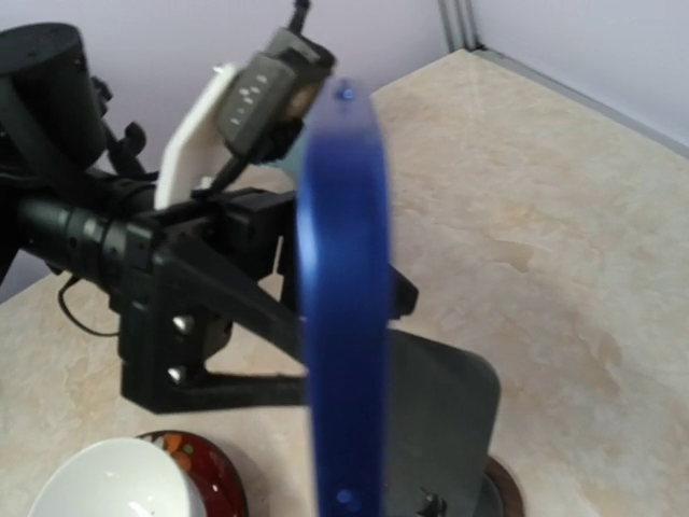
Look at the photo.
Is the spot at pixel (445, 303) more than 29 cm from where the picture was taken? Yes
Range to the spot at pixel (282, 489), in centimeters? Approximately 34.5 cm.
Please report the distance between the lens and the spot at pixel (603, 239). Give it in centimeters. It's 40.7 cm away.
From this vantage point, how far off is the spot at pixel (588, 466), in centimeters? That's 29.5 cm.
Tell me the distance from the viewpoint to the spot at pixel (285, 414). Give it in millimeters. I'd estimate 386 mm.
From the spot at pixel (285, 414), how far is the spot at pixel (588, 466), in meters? Straight line: 0.206 m.
